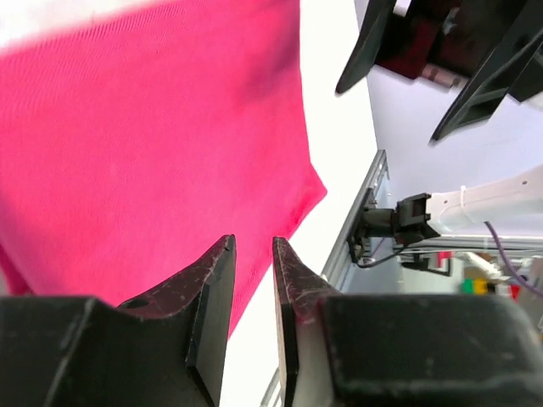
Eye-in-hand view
* **far object the trousers at (152, 144) vs the surface at (348, 220):** The surface at (348, 220)
* **camera depth of the surface at (258, 309):** 36.6 cm
* **Euclidean the trousers at (152, 144)–the surface at (348, 220):** 49.3 cm
* **proximity winner the surface at (455, 80) vs the surface at (356, 25):** The surface at (455, 80)
* **larger camera distance the surface at (189, 186) or the surface at (262, 47):** The surface at (262, 47)
* **distance camera to the surface at (397, 275):** 110.4 cm
